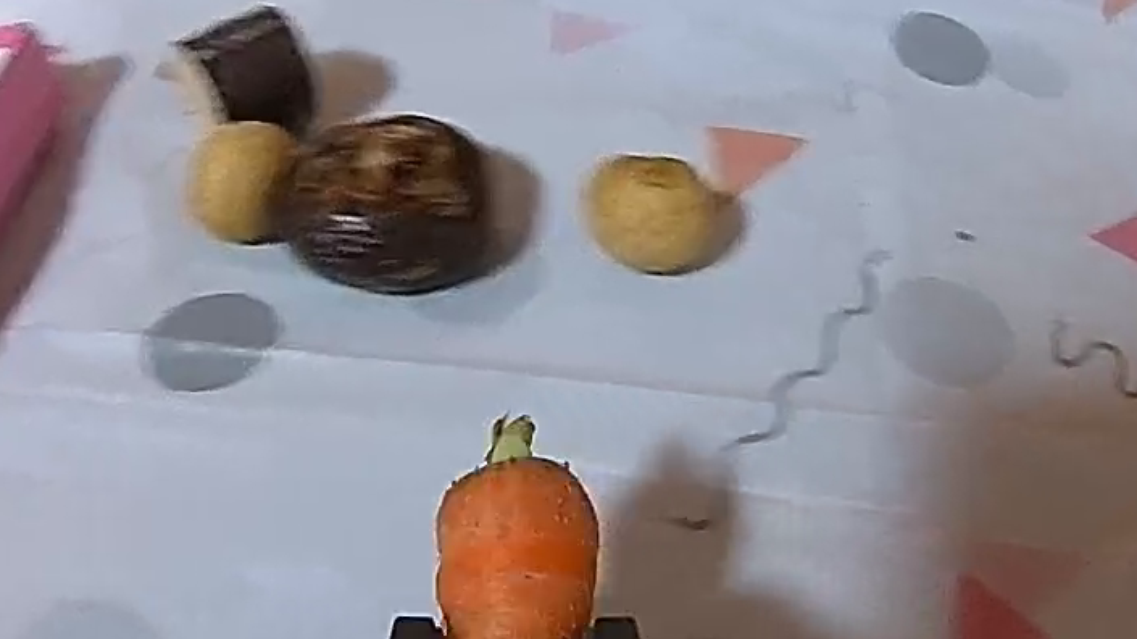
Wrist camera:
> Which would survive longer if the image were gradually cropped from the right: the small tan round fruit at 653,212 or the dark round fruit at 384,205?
the dark round fruit
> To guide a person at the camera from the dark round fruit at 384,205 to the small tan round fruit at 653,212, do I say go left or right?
right
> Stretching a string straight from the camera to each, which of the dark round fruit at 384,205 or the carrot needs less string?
the carrot
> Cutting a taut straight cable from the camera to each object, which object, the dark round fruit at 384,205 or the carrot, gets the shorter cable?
the carrot
